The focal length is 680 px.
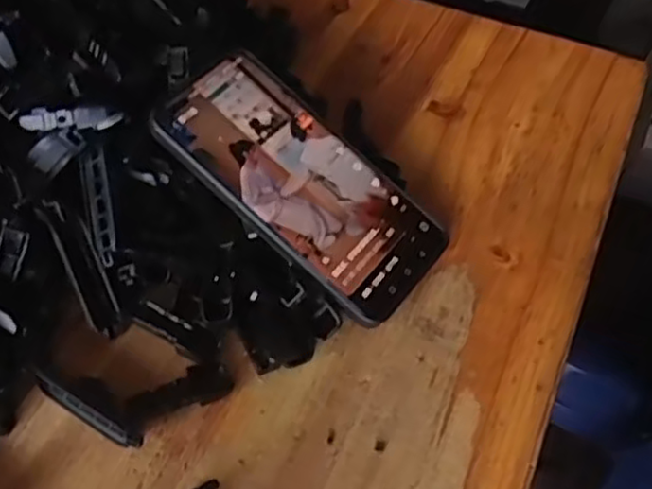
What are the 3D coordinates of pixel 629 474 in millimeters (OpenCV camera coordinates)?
(318, 243, 719)

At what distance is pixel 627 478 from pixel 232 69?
0.610 metres

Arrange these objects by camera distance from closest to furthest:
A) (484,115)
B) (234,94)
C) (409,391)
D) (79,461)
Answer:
(79,461) → (409,391) → (234,94) → (484,115)

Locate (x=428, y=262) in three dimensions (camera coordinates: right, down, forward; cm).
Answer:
(5.5, 1.1, 37.6)

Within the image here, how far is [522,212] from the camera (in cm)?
41.7

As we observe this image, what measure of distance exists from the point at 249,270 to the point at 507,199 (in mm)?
170

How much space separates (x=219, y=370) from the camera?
330 mm

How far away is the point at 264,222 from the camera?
352mm

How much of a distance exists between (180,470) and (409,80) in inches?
12.50

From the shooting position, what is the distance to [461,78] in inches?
19.68

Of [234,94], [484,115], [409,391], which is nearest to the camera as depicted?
[409,391]

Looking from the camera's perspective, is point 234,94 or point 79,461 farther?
point 234,94

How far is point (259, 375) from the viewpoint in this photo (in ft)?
1.097

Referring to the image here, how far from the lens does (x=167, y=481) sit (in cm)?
29.7

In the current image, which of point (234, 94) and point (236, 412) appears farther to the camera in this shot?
point (234, 94)

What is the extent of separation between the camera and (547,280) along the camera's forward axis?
383 mm

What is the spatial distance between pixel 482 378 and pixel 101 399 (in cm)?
18.7

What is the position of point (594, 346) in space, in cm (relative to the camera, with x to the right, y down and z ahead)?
(25.1, 9.8, 65.0)

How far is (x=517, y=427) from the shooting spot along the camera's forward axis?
325 millimetres

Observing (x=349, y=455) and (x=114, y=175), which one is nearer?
(x=349, y=455)

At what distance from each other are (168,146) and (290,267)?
0.089 meters

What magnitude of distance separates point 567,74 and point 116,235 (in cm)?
34.8

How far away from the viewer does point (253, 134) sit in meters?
0.368
